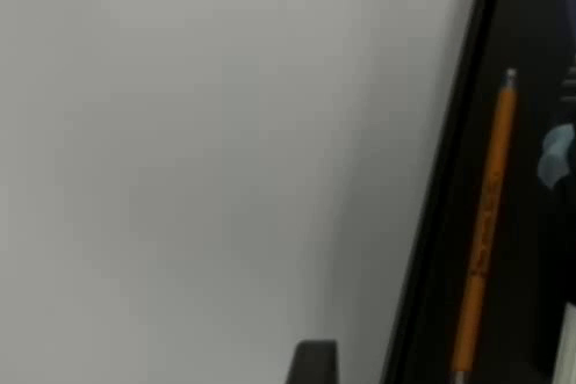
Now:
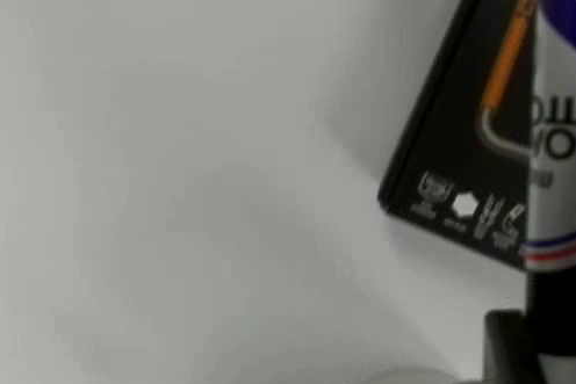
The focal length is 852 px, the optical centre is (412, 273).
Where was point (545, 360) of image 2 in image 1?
moved
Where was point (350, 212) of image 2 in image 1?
out of view
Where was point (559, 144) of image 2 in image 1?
moved
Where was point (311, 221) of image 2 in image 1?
out of view
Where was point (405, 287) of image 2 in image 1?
out of view
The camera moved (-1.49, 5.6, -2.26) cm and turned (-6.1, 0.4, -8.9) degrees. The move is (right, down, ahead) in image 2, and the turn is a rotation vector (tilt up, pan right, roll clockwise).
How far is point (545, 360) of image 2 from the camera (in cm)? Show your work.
Match in image 1: it moved, so can't triangulate
Depth by eye: about 16.0 cm
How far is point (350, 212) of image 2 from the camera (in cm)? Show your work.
Match in image 1: out of view, so can't triangulate
Depth by eye: about 32.3 cm
